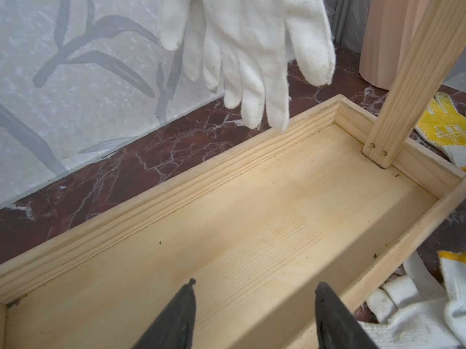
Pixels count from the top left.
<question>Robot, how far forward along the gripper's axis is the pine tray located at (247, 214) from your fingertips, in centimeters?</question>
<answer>18.6 centimeters</answer>
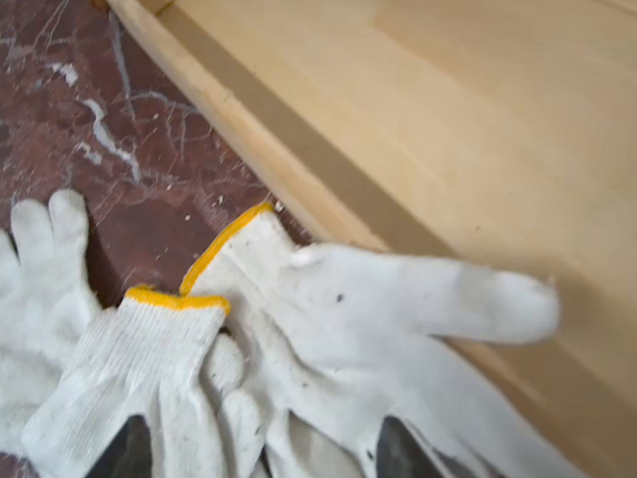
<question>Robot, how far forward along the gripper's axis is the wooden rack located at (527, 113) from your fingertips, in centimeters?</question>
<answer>18.2 centimeters</answer>
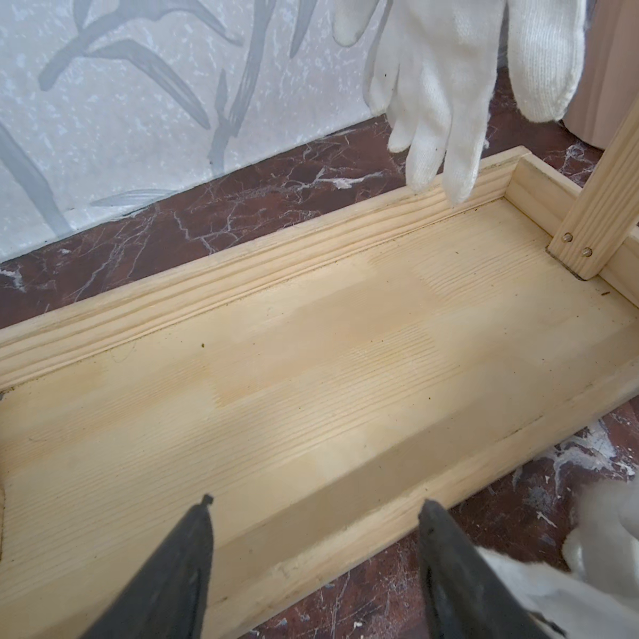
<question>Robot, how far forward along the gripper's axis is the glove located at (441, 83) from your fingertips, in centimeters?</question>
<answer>15.3 centimeters</answer>
